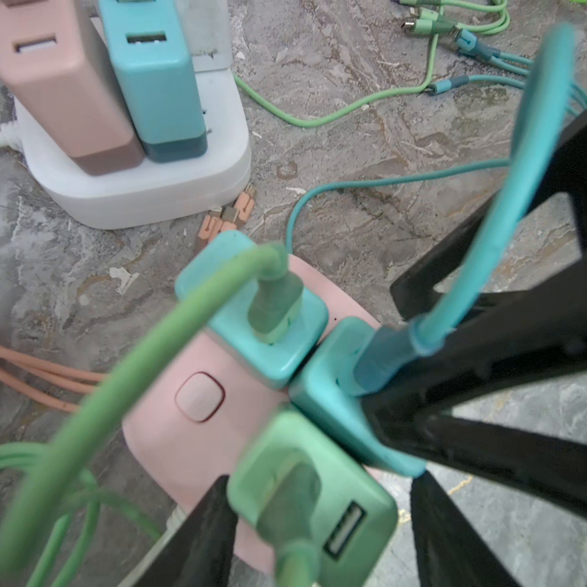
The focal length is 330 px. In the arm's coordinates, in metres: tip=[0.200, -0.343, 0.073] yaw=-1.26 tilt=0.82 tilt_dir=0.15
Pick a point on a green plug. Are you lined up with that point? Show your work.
Green plug: at (269, 453)
Where the gripper would land if lowered vertically: (321, 490)
Error right in the picture ≈ -0.016 m
Error up in the picture ≈ 0.010 m
Picture right, in the arm's axes = (cos(yaw), sin(yaw)) = (cos(-1.26), sin(-1.26)) = (0.306, -0.952)
Picture up, in the arm's axes = (-sin(yaw), cos(yaw)) = (0.952, 0.306)
Move = error right × picture right + error up × picture up = -0.016 × (0.306, -0.952) + 0.010 × (0.952, 0.306) = (0.005, 0.018) m
New position = tip + move = (0.200, -0.343) + (0.005, 0.018) = (0.205, -0.325) m
Length of the move = √(0.005² + 0.018²) = 0.019 m
Lined up (within 0.02 m)? 0.019 < 0.02, so yes
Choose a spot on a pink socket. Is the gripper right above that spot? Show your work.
Pink socket: at (167, 437)
Where the gripper would land if lowered vertically: (321, 490)
Error right in the picture ≈ -0.047 m
Error up in the picture ≈ 0.013 m
Picture right, in the arm's axes = (cos(yaw), sin(yaw)) = (cos(-1.26), sin(-1.26)) = (0.306, -0.952)
Picture up, in the arm's axes = (-sin(yaw), cos(yaw)) = (0.952, 0.306)
Move = error right × picture right + error up × picture up = -0.047 × (0.306, -0.952) + 0.013 × (0.952, 0.306) = (-0.002, 0.049) m
New position = tip + move = (0.200, -0.343) + (-0.002, 0.049) = (0.198, -0.294) m
Length of the move = √((-0.002)² + 0.049²) = 0.049 m
Lined up (within 0.02 m)? 0.049 ≥ 0.02, so no
